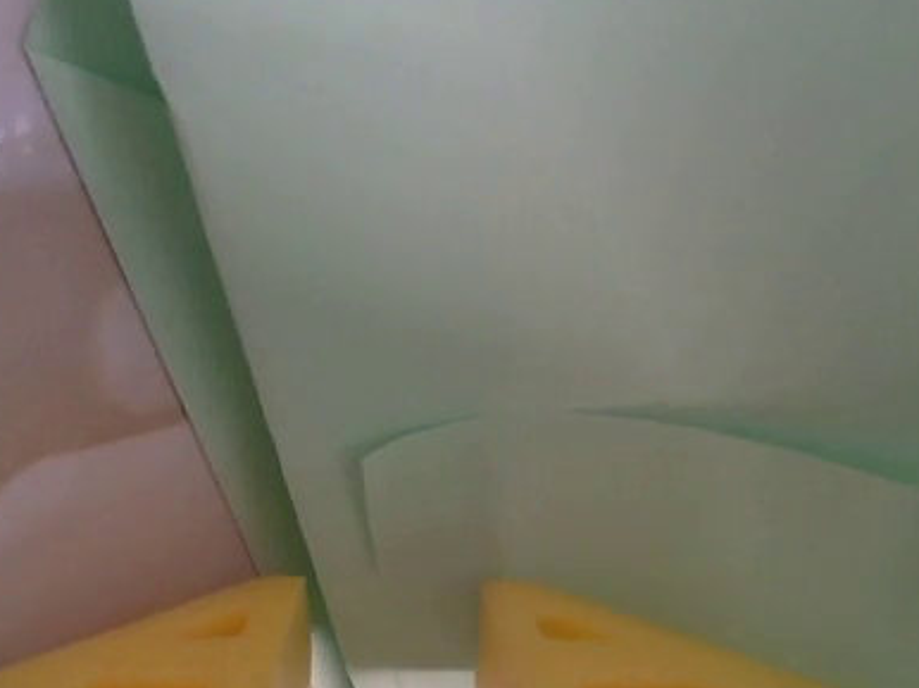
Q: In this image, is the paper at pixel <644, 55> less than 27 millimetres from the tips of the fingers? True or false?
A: false
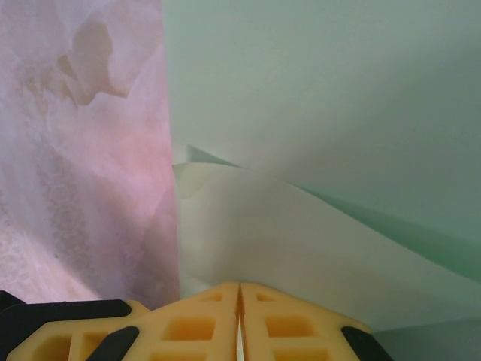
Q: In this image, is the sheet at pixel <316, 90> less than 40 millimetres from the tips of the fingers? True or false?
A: false
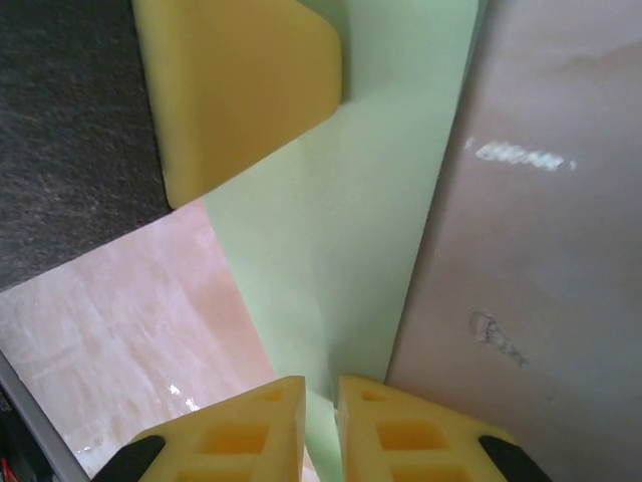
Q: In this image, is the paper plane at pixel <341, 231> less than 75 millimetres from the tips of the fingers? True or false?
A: true
